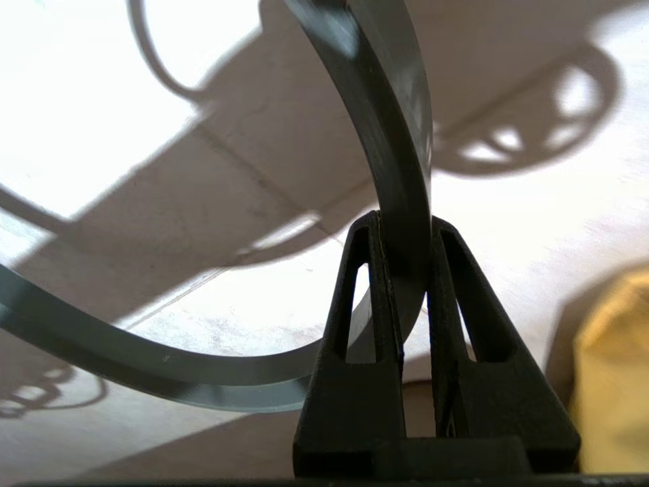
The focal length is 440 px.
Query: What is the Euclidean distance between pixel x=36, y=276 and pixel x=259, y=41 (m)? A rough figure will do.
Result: About 0.21 m.
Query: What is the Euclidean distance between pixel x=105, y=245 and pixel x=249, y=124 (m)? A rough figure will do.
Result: About 0.12 m.
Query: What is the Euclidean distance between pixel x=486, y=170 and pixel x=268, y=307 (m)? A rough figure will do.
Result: About 0.16 m.
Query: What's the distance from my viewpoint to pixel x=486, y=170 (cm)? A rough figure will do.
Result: About 19 cm.
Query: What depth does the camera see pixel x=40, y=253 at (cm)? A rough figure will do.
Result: About 26 cm.
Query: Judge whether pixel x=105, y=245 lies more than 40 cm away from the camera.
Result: Nope.
